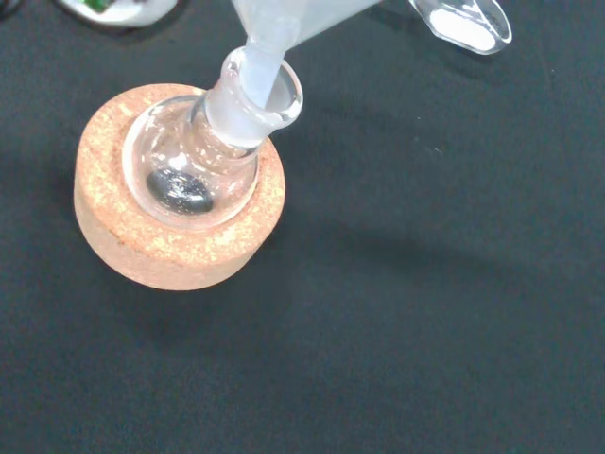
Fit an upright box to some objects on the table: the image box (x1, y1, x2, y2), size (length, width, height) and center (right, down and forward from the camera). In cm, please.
clear glass vial: [123, 48, 302, 230]; [4.7, 3.5, 9.1]; [-4.0, -2.3, 20.3] cm

